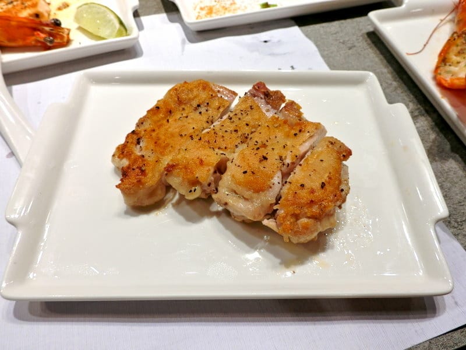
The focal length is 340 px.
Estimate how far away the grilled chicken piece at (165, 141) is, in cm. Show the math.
Opposite edges: (213, 83), (126, 204)
Real size ~ 11.2 cm
Size in pixels = sqrt((213 - 126)**2 + (204 - 83)**2) = 149 px
Depth = focal length * real size / size in pixels = 340 * 11.2 / 149 = 25.6 cm
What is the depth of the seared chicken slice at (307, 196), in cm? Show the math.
Opposite edges: (342, 142), (287, 241)
Real size ~ 7.6 cm
Size in pixels = sqrt((342 - 287)**2 + (241 - 142)**2) = 113 px
Depth = focal length * real size / size in pixels = 340 * 7.6 / 113 = 22.9 cm
